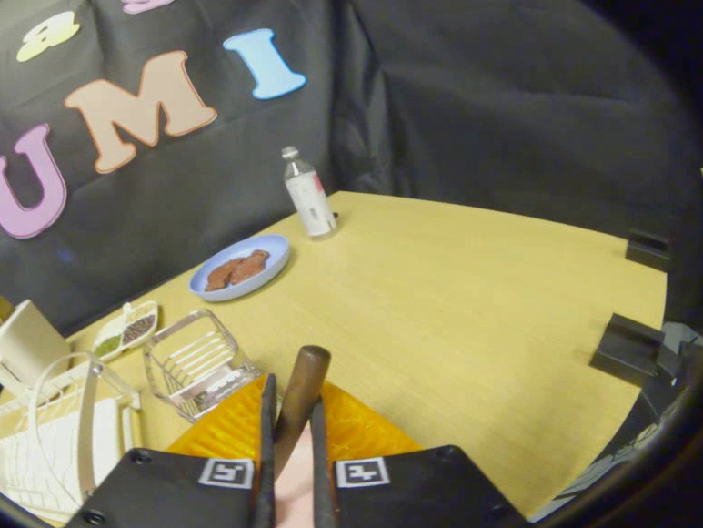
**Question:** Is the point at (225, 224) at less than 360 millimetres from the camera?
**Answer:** no

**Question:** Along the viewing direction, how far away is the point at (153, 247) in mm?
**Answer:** around 683 millimetres

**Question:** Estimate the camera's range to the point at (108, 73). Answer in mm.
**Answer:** around 439 millimetres

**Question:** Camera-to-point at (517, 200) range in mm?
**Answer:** around 846 millimetres

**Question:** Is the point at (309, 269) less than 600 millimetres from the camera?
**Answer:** yes

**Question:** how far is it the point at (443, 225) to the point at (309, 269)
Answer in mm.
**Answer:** around 247 millimetres

